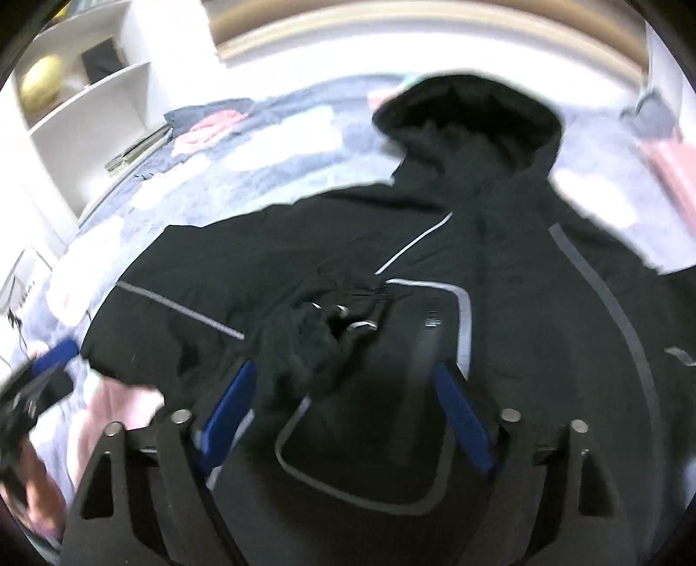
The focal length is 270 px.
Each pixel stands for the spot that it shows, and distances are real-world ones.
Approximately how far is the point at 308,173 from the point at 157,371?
1.284ft

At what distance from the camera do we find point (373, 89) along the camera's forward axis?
63.6 cm

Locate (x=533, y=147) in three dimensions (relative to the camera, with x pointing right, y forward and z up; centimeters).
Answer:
(26.2, 26.6, 20.1)

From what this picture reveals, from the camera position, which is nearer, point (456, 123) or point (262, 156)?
point (456, 123)

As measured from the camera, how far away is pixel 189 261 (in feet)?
0.78

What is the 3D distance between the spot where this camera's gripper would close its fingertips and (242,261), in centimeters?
16.1

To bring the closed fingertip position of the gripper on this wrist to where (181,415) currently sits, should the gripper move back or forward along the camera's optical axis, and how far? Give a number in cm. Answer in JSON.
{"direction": "back", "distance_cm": 6.1}

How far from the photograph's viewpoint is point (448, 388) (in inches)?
3.73

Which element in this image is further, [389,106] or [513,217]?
[389,106]

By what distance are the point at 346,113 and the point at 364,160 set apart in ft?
0.90

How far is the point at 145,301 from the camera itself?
0.20 metres

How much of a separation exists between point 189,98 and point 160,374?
1.19 metres

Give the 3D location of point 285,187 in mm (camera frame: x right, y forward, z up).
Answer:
(-103, 421, 175)

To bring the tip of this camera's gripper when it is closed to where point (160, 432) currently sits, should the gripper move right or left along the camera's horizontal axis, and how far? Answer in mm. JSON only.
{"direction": "left", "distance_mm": 58}

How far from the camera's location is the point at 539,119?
0.23 metres

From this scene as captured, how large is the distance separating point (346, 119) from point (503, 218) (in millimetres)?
498

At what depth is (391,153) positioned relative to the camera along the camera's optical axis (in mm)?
430

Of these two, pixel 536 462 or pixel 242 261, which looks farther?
pixel 242 261

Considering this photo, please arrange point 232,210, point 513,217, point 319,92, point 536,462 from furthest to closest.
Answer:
point 319,92 > point 232,210 > point 513,217 > point 536,462

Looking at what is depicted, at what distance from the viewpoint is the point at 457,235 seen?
0.794ft

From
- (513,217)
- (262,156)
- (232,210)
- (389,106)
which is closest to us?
(513,217)

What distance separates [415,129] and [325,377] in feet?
1.18

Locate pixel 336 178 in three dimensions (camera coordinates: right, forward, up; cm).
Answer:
(-1.7, 40.6, 18.1)

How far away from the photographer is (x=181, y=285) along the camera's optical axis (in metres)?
0.22

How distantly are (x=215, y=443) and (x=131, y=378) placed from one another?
166 mm

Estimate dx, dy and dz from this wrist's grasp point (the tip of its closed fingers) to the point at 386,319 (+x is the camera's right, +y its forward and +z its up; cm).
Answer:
(2.9, 6.9, 1.5)

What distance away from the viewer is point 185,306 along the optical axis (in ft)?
0.67
